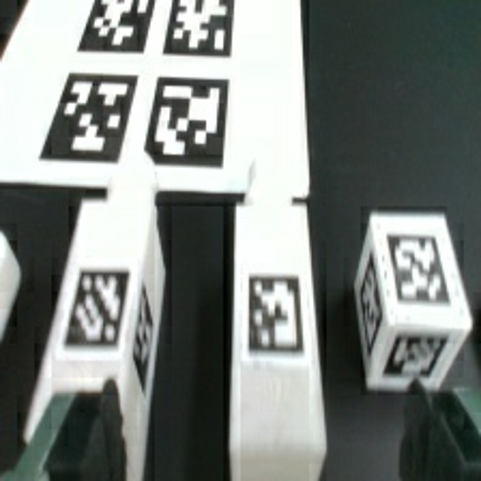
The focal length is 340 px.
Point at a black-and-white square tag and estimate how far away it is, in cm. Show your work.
Position in the image: (187, 121)
Opposite edges: (150, 119), (223, 124)
Apparent span = √((223 - 150)² + (124 - 119)²) = 73 px
Real span ≈ 4.6 cm
Distance = focal length × real span / apparent span = 340 × 4.6 / 73 = 21.4 cm
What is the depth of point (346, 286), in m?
0.165
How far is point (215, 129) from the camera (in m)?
0.209
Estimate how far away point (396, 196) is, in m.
0.187
